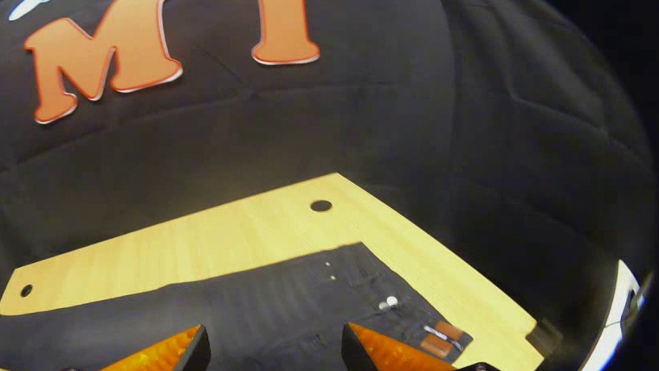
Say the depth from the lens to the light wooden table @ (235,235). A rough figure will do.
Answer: 53 cm
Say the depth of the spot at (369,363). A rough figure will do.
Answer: 9 cm
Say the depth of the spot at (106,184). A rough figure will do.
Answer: 39 cm
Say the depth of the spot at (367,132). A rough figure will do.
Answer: 70 cm
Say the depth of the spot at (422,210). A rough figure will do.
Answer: 86 cm
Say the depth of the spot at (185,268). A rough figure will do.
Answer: 42 cm
